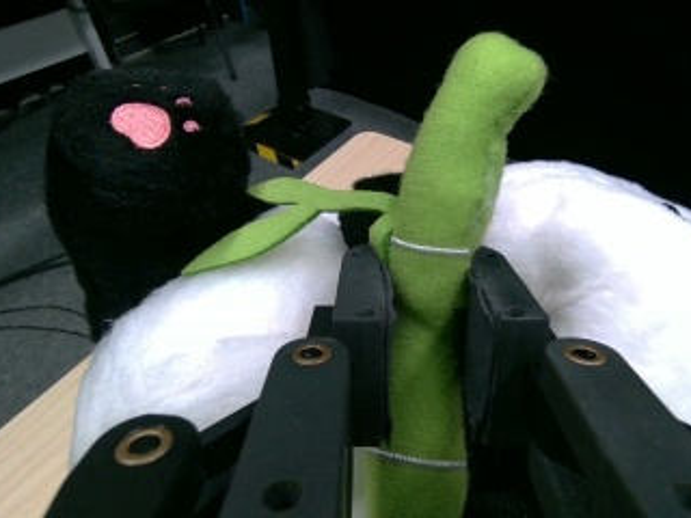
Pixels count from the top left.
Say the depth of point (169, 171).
9.5 centimetres.

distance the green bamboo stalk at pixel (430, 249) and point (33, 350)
138.6 centimetres.

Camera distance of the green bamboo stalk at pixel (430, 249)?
9.2 centimetres.

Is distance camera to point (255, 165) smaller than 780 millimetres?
No.

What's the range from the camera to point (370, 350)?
7.7 centimetres.

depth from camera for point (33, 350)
121.1 centimetres.

